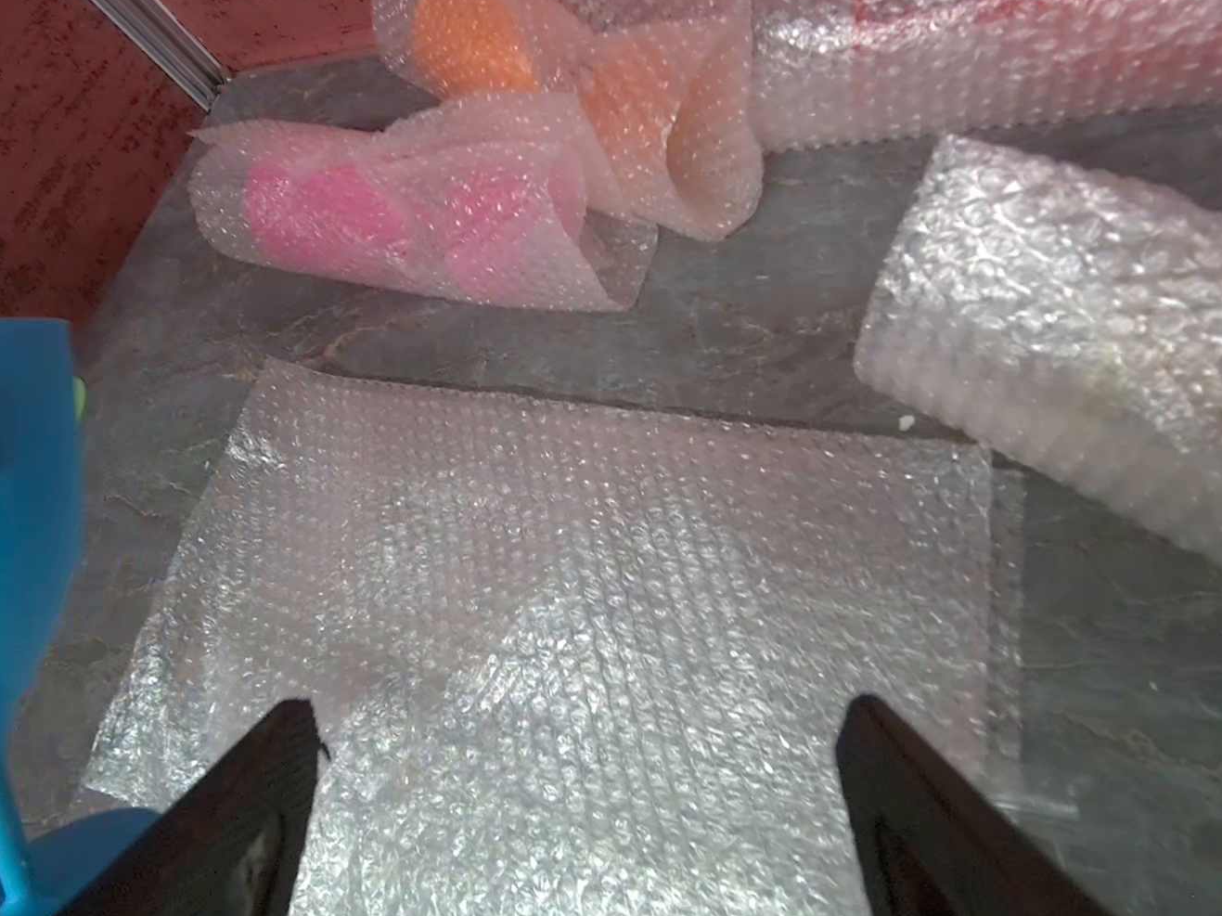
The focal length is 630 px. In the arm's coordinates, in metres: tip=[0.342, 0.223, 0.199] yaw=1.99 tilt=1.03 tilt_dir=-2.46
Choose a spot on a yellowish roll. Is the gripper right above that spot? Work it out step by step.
Yellowish roll: pixel (1182, 438)
Spot straight below the gripper: (757, 760)
Error right in the image: about 0.140 m
Error up in the image: about 0.077 m
Image right, in the arm's axes = (cos(yaw), sin(yaw)) = (cos(1.99), sin(1.99)) = (-0.407, 0.913)
Image up, in the arm's axes = (-sin(yaw), cos(yaw)) = (-0.913, -0.407)
Move = error right * image right + error up * image up = 0.140 * (-0.407, 0.913) + 0.077 * (-0.913, -0.407) = (-0.127, 0.096) m
New position = tip + move = (0.342, 0.223) + (-0.127, 0.096) = (0.215, 0.319) m
Length of the move = sqrt((-0.127)^2 + 0.096^2) = 0.159 m
Lined up (within 0.02 m)? 0.159 >= 0.02, so no
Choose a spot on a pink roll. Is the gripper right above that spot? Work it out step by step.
Pink roll: pixel (362, 228)
Spot straight below the gripper: (757, 760)
Error right in the image: about -0.173 m
Error up in the image: about 0.245 m
Image right, in the arm's axes = (cos(yaw), sin(yaw)) = (cos(1.99), sin(1.99)) = (-0.407, 0.913)
Image up, in the arm's axes = (-sin(yaw), cos(yaw)) = (-0.913, -0.407)
Move = error right * image right + error up * image up = -0.173 * (-0.407, 0.913) + 0.245 * (-0.913, -0.407) = (-0.153, -0.258) m
New position = tip + move = (0.342, 0.223) + (-0.153, -0.258) = (0.189, -0.035) m
Length of the move = sqrt((-0.153)^2 + (-0.258)^2) = 0.300 m
Lined up (within 0.02 m)? 0.300 >= 0.02, so no
